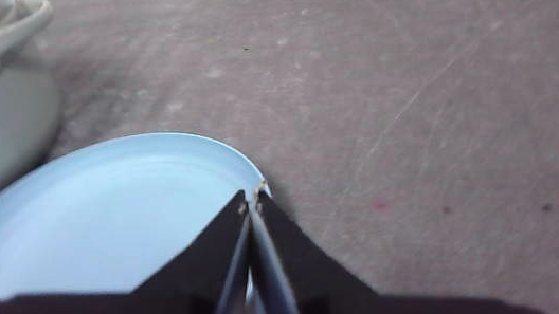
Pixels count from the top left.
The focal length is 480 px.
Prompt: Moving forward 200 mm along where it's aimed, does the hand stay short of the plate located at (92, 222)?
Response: no

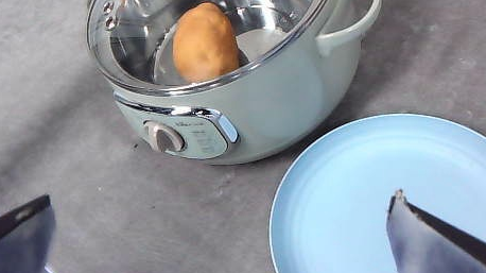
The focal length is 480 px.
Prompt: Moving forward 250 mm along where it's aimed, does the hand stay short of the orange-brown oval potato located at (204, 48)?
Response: yes

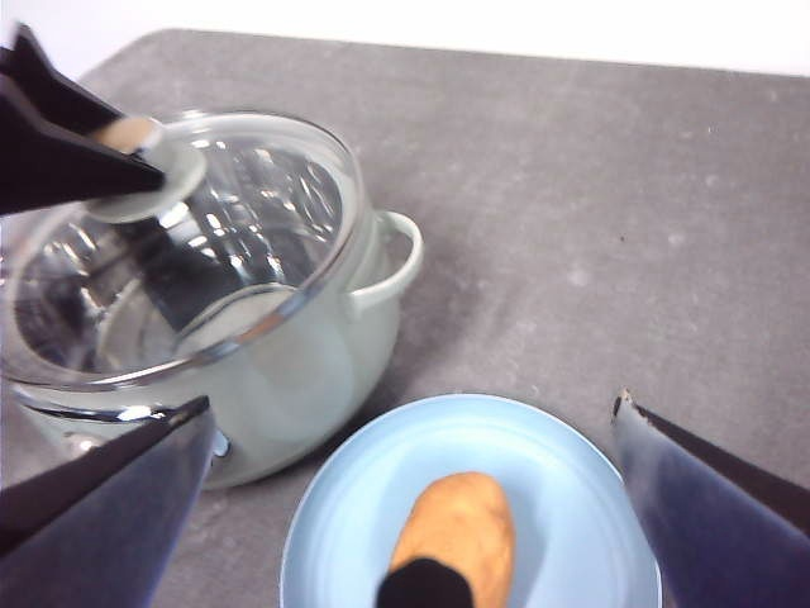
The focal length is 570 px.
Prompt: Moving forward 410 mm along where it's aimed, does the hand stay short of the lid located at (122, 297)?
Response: no

